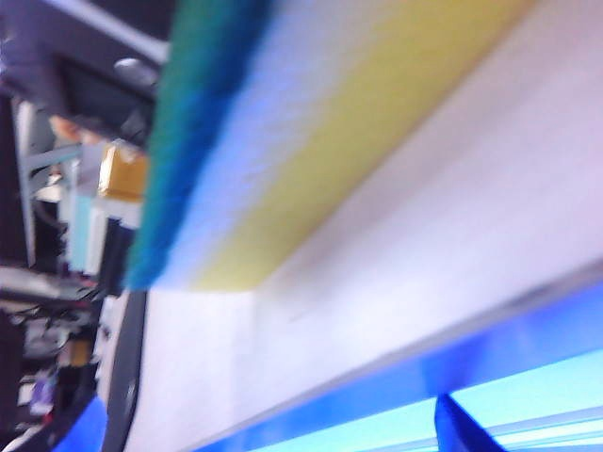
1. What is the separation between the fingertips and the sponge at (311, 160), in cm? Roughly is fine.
It's 6 cm.
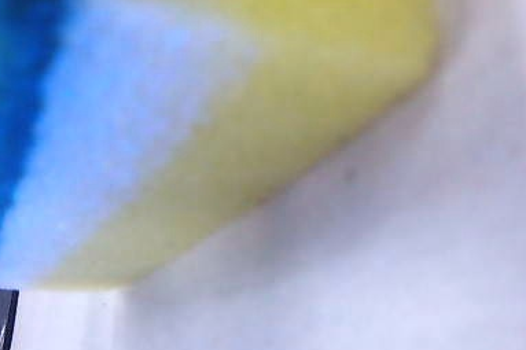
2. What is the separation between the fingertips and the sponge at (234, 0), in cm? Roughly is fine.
It's 8 cm.
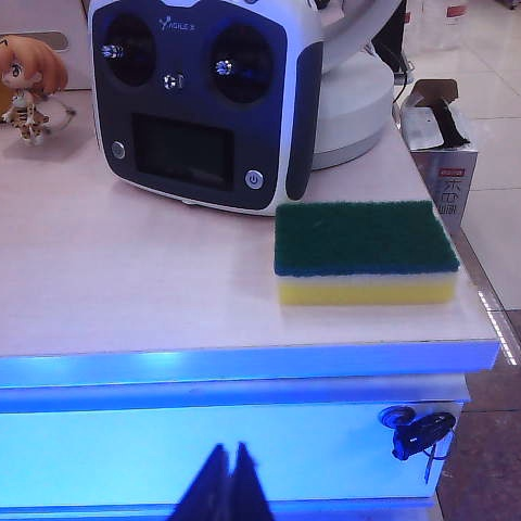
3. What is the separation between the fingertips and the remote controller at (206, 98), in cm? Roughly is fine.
It's 28 cm.
